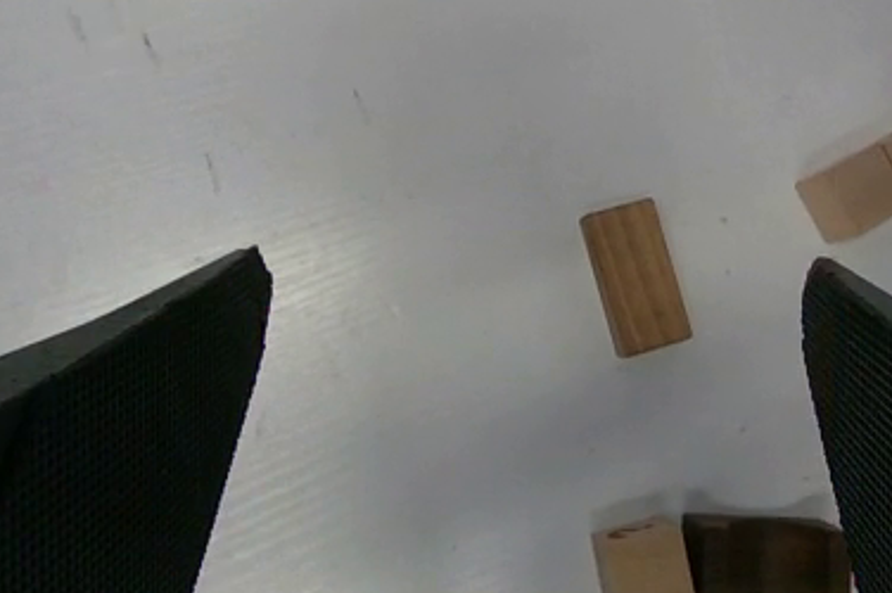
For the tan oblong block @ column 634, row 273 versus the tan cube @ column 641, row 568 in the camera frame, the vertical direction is up.
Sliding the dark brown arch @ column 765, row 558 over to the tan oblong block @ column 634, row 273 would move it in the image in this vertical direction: up.
